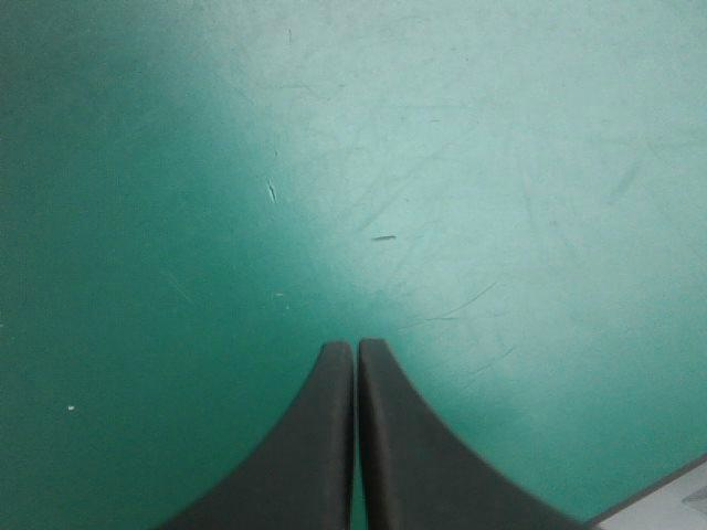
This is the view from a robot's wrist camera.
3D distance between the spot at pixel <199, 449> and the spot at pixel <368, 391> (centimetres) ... 14.4
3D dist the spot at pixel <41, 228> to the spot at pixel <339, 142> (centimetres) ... 12.7
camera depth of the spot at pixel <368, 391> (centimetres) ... 9.4
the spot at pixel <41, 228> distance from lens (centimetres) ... 22.7
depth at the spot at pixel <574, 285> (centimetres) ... 21.6
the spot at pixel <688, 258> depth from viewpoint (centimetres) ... 21.5
